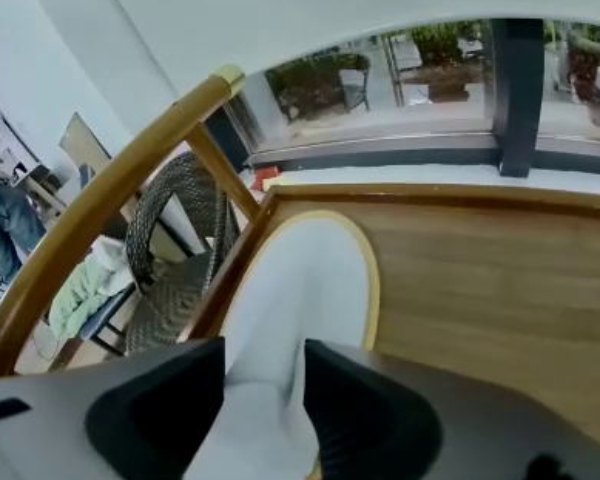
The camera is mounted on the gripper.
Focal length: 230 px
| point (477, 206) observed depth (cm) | 15.6 |
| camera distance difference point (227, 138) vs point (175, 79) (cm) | 27.8 |
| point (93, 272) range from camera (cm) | 61.1 |
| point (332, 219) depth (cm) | 18.2 |
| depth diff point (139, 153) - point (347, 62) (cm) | -56.9 |
